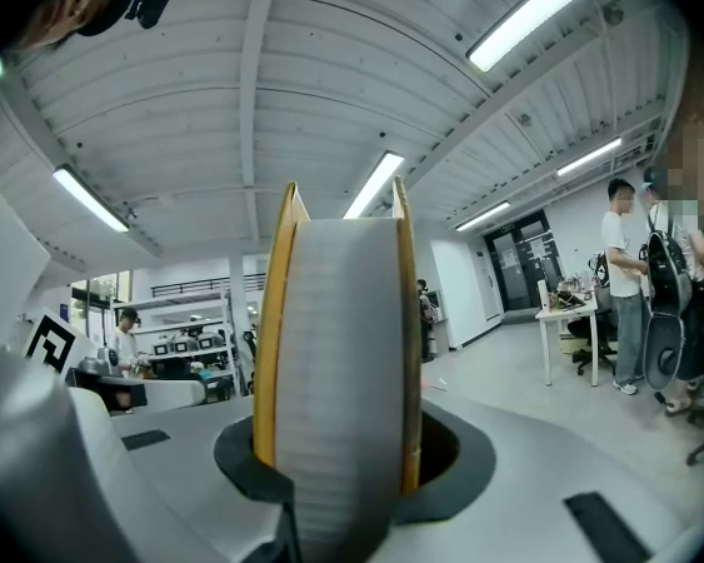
The point at (300, 153) appears at a camera distance of 1.74 meters.
The point at (525, 200) has a depth from the camera of 2.89 meters.
The depth of the point at (251, 218) is 2.36 meters.
The camera's distance to the point at (430, 310) comes out to 3.34 meters.
The straight-line distance between the point at (348, 120) and the point at (527, 333) is 4.57 meters.
The point at (527, 333) lies at roughly 2.86 meters from the camera.
